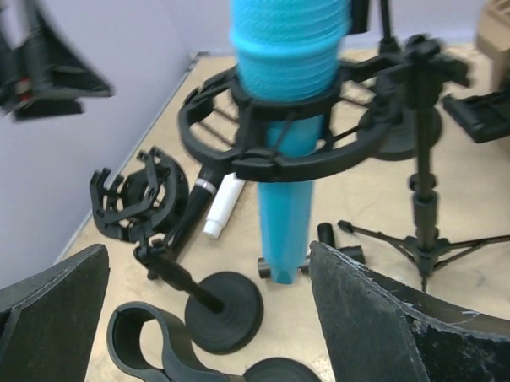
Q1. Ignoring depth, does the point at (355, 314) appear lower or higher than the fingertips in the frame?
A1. lower

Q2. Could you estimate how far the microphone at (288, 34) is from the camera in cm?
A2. approx. 13.0 centimetres

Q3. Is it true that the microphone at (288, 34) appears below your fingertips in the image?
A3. no

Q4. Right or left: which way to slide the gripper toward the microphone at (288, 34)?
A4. right

